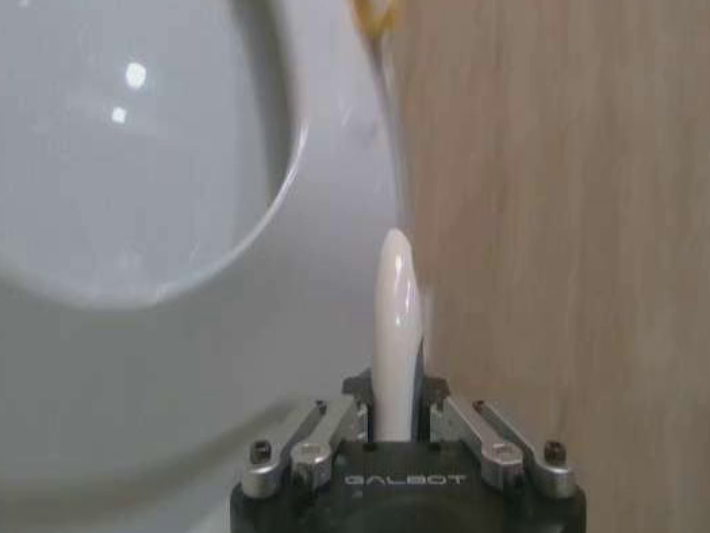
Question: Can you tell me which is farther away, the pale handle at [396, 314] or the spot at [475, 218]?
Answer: spot at [475, 218]

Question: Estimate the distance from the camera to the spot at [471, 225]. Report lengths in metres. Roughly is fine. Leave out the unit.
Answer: 0.64

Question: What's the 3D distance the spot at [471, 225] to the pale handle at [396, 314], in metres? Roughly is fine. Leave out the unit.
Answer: 0.50

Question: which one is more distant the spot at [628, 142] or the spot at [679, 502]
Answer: spot at [628, 142]

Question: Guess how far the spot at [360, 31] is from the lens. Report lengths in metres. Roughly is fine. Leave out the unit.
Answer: 0.36

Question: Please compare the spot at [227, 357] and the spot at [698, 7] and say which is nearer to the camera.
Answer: spot at [227, 357]

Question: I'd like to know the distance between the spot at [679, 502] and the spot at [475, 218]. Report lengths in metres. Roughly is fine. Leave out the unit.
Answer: 0.35

